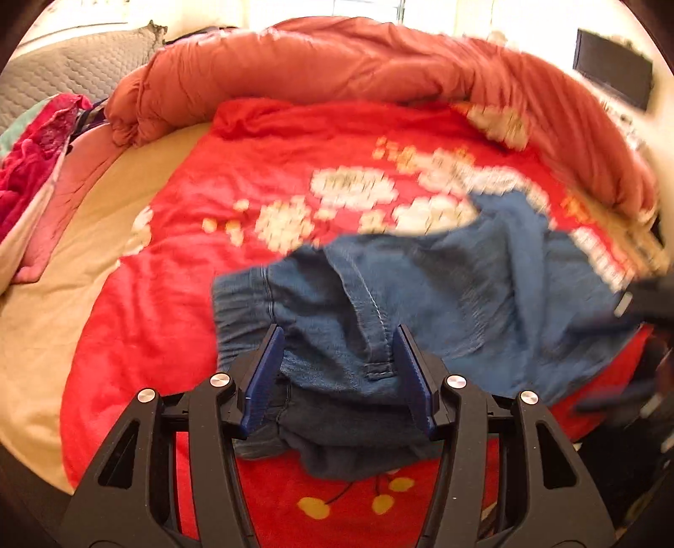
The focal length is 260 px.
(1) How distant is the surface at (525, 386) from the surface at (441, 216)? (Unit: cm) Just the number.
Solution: 21.7
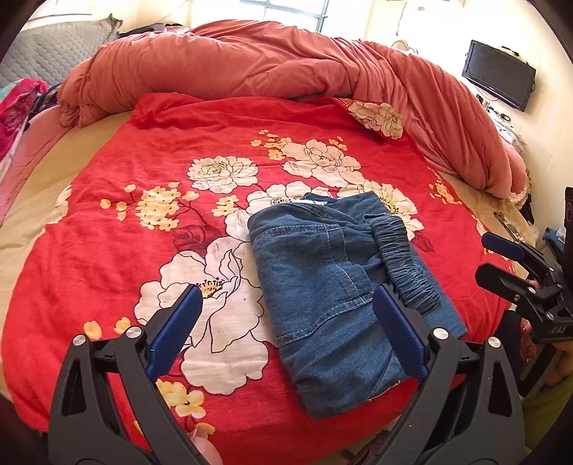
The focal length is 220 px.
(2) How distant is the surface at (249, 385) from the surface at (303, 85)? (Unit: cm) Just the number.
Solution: 61.8
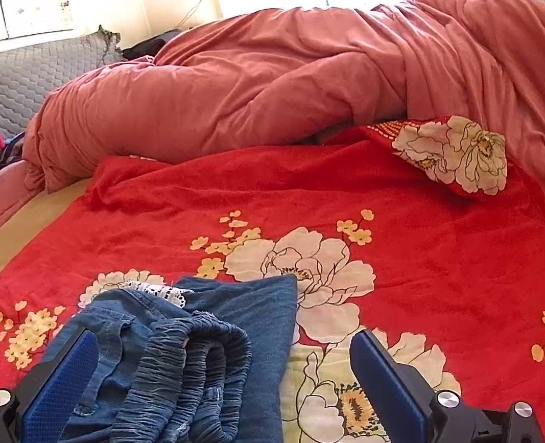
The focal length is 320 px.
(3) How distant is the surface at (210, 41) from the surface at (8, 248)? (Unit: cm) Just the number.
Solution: 62.0
